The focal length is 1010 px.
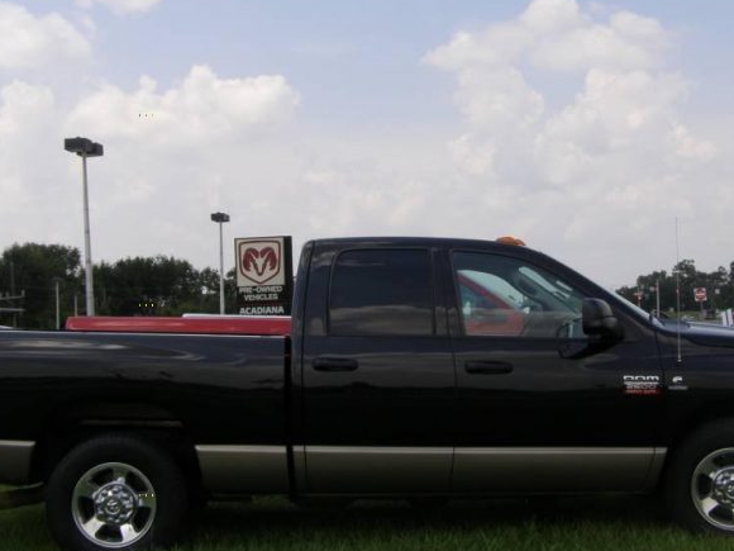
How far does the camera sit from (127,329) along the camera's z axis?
606cm

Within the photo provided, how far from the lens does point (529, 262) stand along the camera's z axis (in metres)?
5.92

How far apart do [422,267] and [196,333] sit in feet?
4.45

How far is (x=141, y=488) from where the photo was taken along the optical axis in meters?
5.67

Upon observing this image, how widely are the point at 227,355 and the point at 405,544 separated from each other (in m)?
1.44

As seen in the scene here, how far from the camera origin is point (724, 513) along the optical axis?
5.68m

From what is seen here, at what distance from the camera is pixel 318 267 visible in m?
5.89

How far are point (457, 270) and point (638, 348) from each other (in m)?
1.12

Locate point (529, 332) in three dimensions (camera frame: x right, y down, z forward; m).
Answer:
(0.94, 0.33, 5.83)

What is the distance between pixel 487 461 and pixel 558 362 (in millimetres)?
678

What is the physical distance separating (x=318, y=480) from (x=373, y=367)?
691mm

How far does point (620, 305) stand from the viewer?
590 centimetres

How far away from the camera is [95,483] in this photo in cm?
567

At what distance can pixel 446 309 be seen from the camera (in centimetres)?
580

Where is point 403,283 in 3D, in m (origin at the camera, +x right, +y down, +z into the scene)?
(0.21, 0.04, 5.87)

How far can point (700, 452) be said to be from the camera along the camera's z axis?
18.5ft

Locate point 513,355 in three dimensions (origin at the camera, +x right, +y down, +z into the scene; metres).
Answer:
(0.82, 0.45, 5.70)

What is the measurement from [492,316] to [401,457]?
3.16 feet
